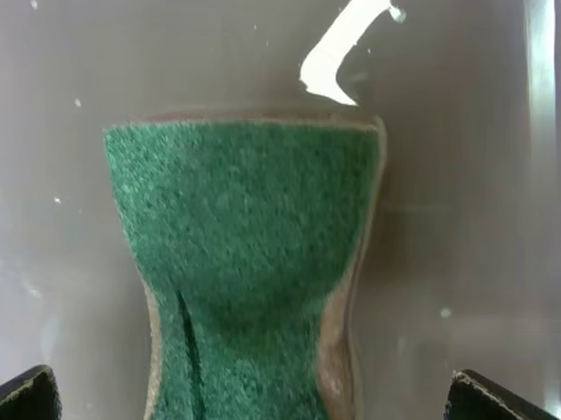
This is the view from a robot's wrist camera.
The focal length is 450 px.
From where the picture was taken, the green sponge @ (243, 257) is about 0.09 m away.
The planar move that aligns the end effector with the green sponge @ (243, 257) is 0.00 m to the left and 0.03 m up.
